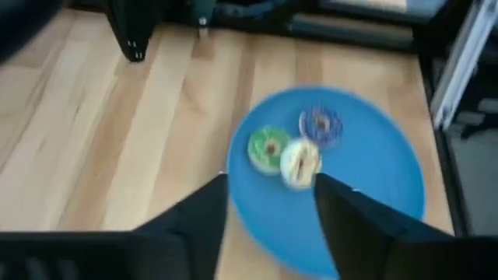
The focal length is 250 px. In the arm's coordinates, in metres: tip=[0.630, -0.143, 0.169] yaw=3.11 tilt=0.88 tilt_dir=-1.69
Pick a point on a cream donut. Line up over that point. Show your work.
Cream donut: pixel (299, 162)
Spot straight below the gripper: (245, 242)
Offset right in the picture ≈ 0.049 m
Offset up in the picture ≈ 0.068 m
Picture right, in the arm's axes = (cos(yaw), sin(yaw)) = (cos(3.11), sin(3.11)) = (-1.000, 0.032)
Picture up, in the arm's axes = (-sin(yaw), cos(yaw)) = (-0.032, -1.000)
Move = offset right * picture right + offset up * picture up = 0.049 * (-1.000, 0.032) + 0.068 * (-0.032, -1.000) = (-0.051, -0.066) m
New position = tip + move = (0.630, -0.143) + (-0.051, -0.066) = (0.579, -0.209) m
Length of the move = sqrt((-0.051)^2 + (-0.066)^2) = 0.083 m
Lined up before moving (within 0.02 m)? 0.083 >= 0.02, so no
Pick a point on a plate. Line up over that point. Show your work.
Plate: pixel (373, 173)
Spot straight below the gripper: (245, 242)
Offset right in the picture ≈ 0.136 m
Offset up in the picture ≈ 0.069 m
Picture right, in the arm's axes = (cos(yaw), sin(yaw)) = (cos(3.11), sin(3.11)) = (-1.000, 0.032)
Picture up, in the arm's axes = (-sin(yaw), cos(yaw)) = (-0.032, -1.000)
Move = offset right * picture right + offset up * picture up = 0.136 * (-1.000, 0.032) + 0.069 * (-0.032, -1.000) = (-0.138, -0.065) m
New position = tip + move = (0.630, -0.143) + (-0.138, -0.065) = (0.492, -0.208) m
Length of the move = sqrt((-0.138)^2 + (-0.065)^2) = 0.153 m
Lined up before moving (within 0.02 m)? 0.153 >= 0.02, so no
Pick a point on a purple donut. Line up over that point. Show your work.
Purple donut: pixel (320, 124)
Spot straight below the gripper: (245, 242)
Offset right in the picture ≈ 0.076 m
Offset up in the picture ≈ 0.114 m
Picture right, in the arm's axes = (cos(yaw), sin(yaw)) = (cos(3.11), sin(3.11)) = (-1.000, 0.032)
Picture up, in the arm's axes = (-sin(yaw), cos(yaw)) = (-0.032, -1.000)
Move = offset right * picture right + offset up * picture up = 0.076 * (-1.000, 0.032) + 0.114 * (-0.032, -1.000) = (-0.080, -0.112) m
New position = tip + move = (0.630, -0.143) + (-0.080, -0.112) = (0.550, -0.255) m
Length of the move = sqrt((-0.080)^2 + (-0.112)^2) = 0.138 m
Lined up before moving (within 0.02 m)? 0.138 >= 0.02, so no
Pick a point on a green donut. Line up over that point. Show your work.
Green donut: pixel (267, 149)
Spot straight below the gripper: (245, 242)
Offset right in the picture ≈ 0.018 m
Offset up in the picture ≈ 0.084 m
Picture right, in the arm's axes = (cos(yaw), sin(yaw)) = (cos(3.11), sin(3.11)) = (-1.000, 0.032)
Picture up, in the arm's axes = (-sin(yaw), cos(yaw)) = (-0.032, -1.000)
Move = offset right * picture right + offset up * picture up = 0.018 * (-1.000, 0.032) + 0.084 * (-0.032, -1.000) = (-0.021, -0.083) m
New position = tip + move = (0.630, -0.143) + (-0.021, -0.083) = (0.609, -0.226) m
Length of the move = sqrt((-0.021)^2 + (-0.083)^2) = 0.086 m
Lined up before moving (within 0.02 m)? 0.086 >= 0.02, so no
